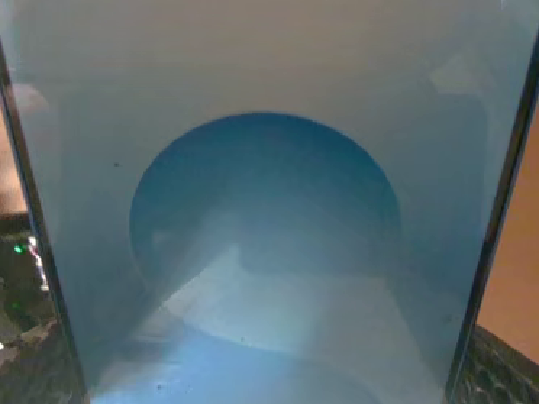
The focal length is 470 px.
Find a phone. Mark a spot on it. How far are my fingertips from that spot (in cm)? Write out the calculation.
Where the fingertips would meet: at (272, 347), depth ≈ 9.5 cm
Phone: at (270, 71), depth ≈ 6.7 cm
Forward = object depth − fingertip depth = 6.7 − 9.5 = -2.8 cm
Right of the fingertips ≈ 0.0 cm
Down from the fingertips ≈ -4.9 cm
Straight-line distance = √(forward² + right² + down²) = √((-2.8)² + 0.0² + (-4.9)²) = 5.6 cm
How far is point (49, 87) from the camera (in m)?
0.070
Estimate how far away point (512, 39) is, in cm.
6.4
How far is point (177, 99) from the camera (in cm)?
7.0
